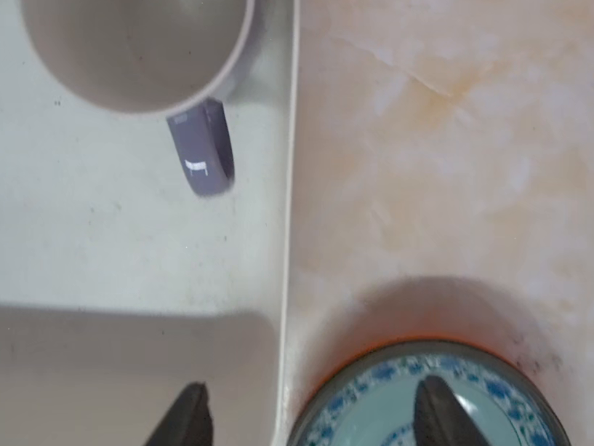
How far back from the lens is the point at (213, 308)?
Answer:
28.5 centimetres
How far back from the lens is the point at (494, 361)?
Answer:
26.1 centimetres
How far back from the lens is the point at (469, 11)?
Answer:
24.4 centimetres
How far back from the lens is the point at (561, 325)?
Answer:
28.3 centimetres
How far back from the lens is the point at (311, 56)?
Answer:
25.3 centimetres
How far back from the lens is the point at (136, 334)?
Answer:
29.0 centimetres
